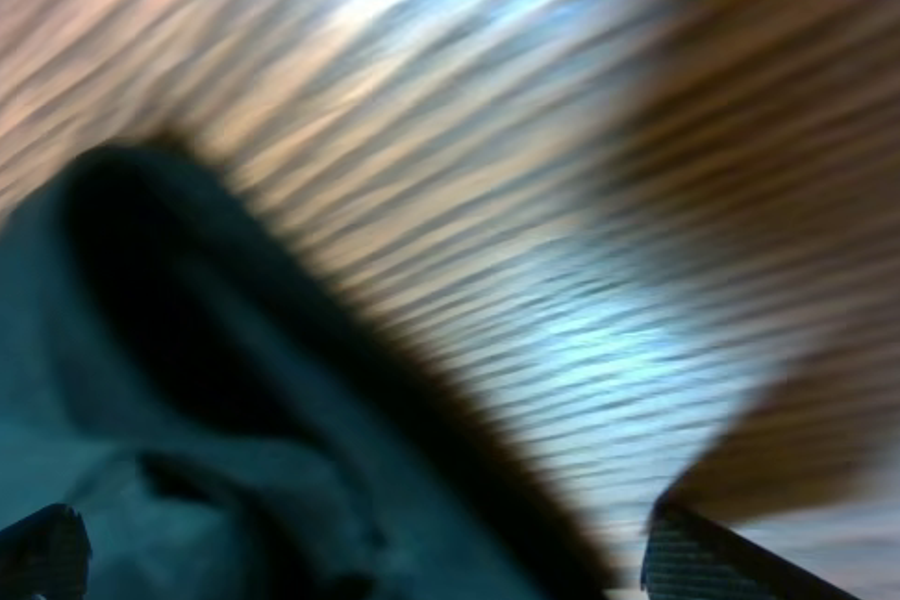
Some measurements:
| fingertips to the garment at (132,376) | left 4.4 cm; up 1.4 cm; forward 2.6 cm |
